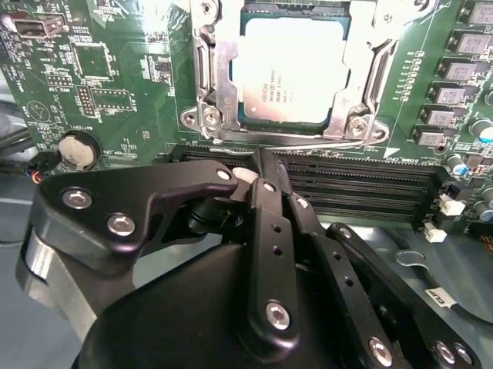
What gripper opening do I need for the cpu?
A. 4.5 centimeters
B. 2.4 centimeters
C. 8.5 centimeters
D. 16.0 centimeters
A
depth of the cpu
A. 6.3 centimeters
B. 26.8 centimeters
C. 13.0 centimeters
D. 55.0 centimeters
C
